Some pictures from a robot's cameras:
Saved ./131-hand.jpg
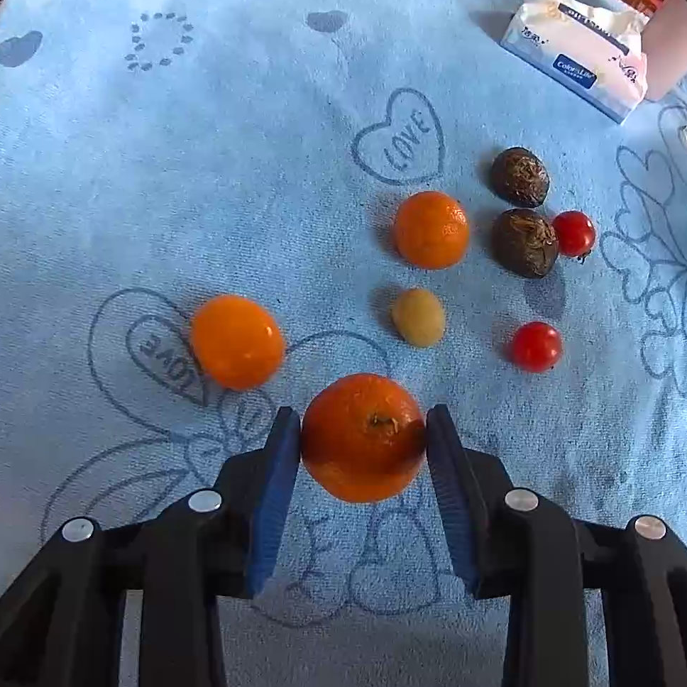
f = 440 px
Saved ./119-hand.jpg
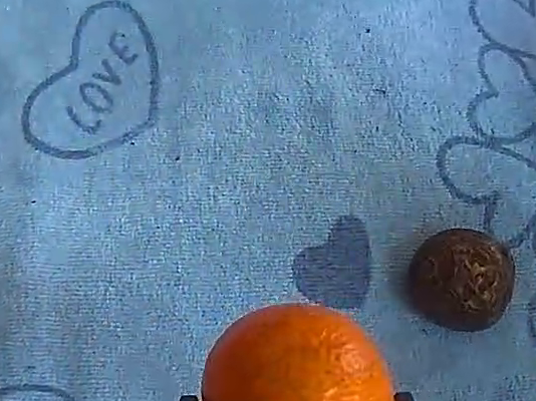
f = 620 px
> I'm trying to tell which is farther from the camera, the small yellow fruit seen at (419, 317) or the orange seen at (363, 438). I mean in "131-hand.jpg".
The small yellow fruit is deeper.
